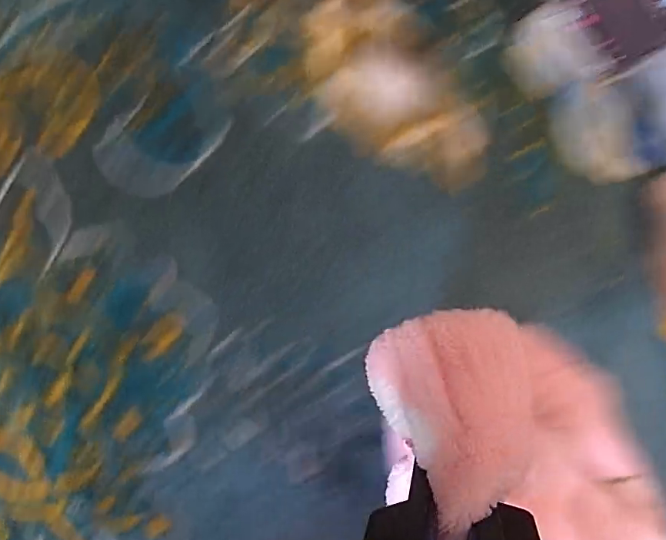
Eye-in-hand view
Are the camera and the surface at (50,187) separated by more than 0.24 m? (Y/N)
N
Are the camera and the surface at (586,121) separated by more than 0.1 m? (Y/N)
Y
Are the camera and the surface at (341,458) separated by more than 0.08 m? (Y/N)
Y
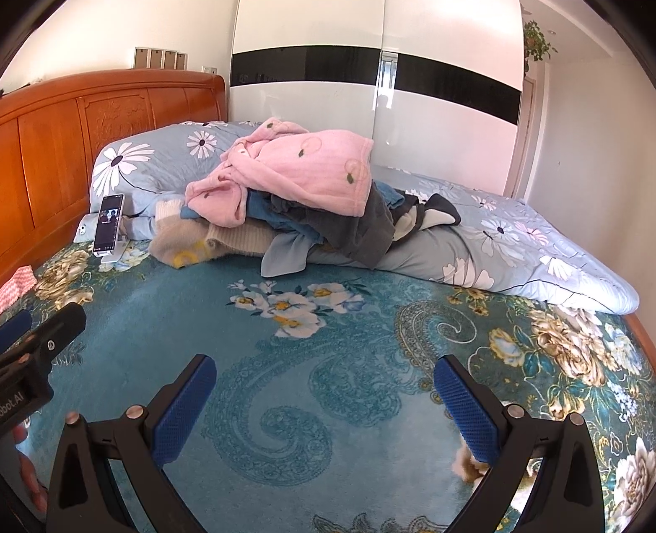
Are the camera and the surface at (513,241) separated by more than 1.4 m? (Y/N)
N
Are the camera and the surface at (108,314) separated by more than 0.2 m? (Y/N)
Y
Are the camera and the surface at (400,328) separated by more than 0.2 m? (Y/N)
Y
